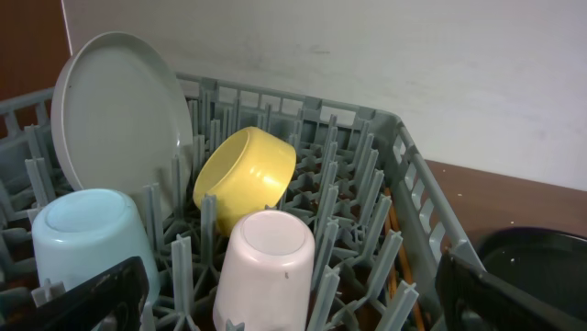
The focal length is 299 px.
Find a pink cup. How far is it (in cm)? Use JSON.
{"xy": [267, 267], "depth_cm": 17.9}
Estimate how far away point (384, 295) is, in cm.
28.7
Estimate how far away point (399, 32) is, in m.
0.525
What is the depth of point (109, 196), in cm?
20.9
